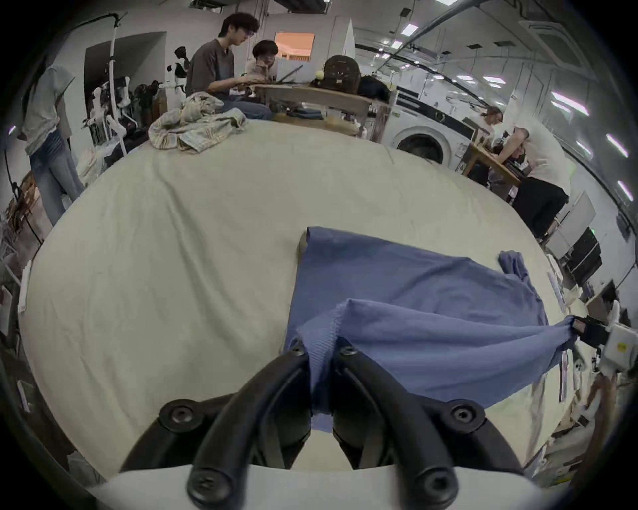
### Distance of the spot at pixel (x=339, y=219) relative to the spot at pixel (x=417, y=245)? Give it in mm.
145 mm

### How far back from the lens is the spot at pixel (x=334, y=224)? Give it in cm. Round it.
29 cm

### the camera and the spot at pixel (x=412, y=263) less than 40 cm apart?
yep

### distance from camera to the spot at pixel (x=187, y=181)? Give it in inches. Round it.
12 in

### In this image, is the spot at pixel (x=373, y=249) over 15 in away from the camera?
nope

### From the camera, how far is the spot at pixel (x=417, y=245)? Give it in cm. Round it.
30 cm

